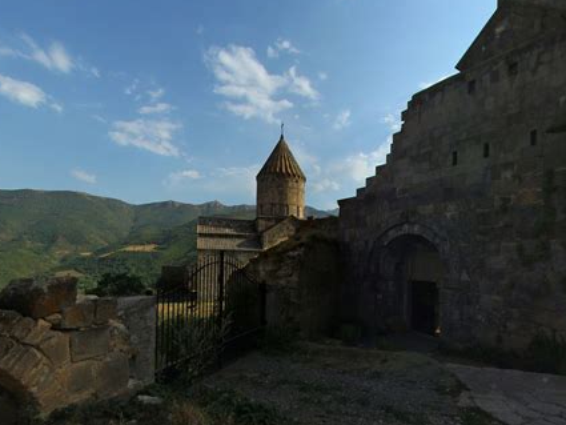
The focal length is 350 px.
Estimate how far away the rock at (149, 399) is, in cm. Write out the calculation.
Opposite edges: (136, 399), (162, 400)
Actual size ~ 31.1 cm
Apparent size = sqrt((162 - 136)**2 + (400 - 399)**2) = 26 px
Depth = focal length * actual size / apparent size = 350 * 31.1 / 26 = 418.7 cm
